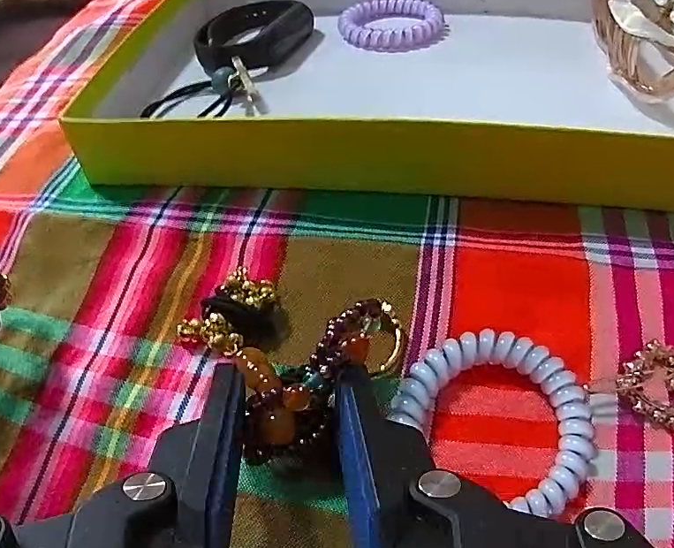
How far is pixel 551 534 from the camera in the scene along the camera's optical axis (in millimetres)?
74

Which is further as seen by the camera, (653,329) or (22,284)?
(22,284)

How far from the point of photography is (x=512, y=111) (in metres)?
0.204

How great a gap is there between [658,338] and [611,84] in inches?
5.02

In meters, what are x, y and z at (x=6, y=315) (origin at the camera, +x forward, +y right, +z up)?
(0.171, -0.119, -0.016)

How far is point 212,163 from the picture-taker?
0.615 ft

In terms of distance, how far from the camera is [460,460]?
0.417 feet

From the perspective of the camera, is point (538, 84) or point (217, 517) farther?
point (538, 84)

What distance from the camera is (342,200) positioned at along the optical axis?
18.8 centimetres

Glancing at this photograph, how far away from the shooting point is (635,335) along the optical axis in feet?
0.460

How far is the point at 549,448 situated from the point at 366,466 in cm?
6.3

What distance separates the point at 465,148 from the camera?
0.529 ft

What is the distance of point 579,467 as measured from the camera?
11.5cm

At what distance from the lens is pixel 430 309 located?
0.505ft

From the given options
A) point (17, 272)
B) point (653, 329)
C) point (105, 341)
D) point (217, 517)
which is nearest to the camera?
point (217, 517)

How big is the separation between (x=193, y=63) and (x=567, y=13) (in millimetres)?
202

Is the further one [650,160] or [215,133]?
[215,133]

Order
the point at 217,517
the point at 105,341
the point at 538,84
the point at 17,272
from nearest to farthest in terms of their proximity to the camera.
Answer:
the point at 217,517, the point at 105,341, the point at 17,272, the point at 538,84

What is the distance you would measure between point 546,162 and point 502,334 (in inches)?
2.26

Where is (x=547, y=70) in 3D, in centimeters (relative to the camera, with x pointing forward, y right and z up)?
(22.1, 9.7, 9.0)

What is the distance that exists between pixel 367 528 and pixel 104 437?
0.095 metres

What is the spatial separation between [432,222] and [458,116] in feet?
0.186

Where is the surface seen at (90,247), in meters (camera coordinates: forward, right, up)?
(0.184, -0.089, 0.009)
